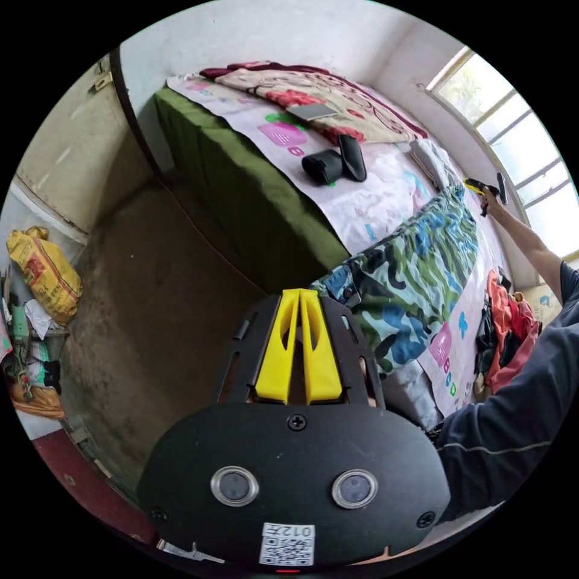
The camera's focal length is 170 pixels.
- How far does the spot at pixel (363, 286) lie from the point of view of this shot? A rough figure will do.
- About 29 centimetres.
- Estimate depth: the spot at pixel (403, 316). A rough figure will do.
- Estimated at 30 centimetres.
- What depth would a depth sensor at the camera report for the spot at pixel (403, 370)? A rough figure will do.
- 31 centimetres or so.
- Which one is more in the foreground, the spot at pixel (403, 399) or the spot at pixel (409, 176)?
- I'd say the spot at pixel (403, 399).
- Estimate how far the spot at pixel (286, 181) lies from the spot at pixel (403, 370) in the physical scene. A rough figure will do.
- About 50 centimetres apart.
